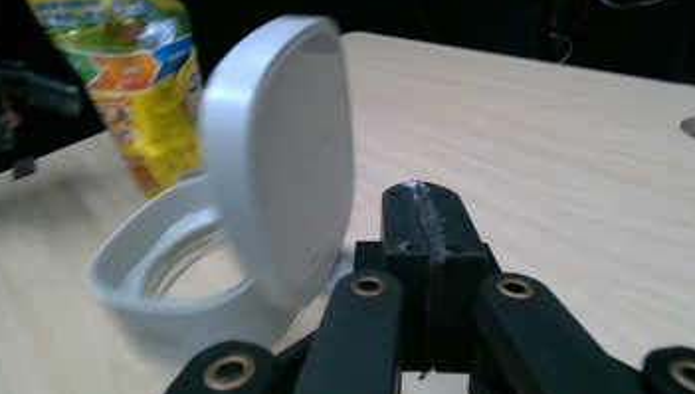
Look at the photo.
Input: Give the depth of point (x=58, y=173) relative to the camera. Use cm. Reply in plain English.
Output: Point (x=58, y=173) is at a depth of 47.1 centimetres.
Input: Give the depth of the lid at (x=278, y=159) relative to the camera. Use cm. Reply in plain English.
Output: The lid at (x=278, y=159) is at a depth of 11.6 centimetres.
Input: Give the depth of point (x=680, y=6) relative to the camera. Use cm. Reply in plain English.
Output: Point (x=680, y=6) is at a depth of 114.9 centimetres.
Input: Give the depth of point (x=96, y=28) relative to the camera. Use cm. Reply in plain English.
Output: Point (x=96, y=28) is at a depth of 32.6 centimetres.
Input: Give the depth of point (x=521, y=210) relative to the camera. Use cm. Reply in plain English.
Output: Point (x=521, y=210) is at a depth of 30.7 centimetres.
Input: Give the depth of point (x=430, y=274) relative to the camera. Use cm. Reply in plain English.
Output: Point (x=430, y=274) is at a depth of 7.9 centimetres.
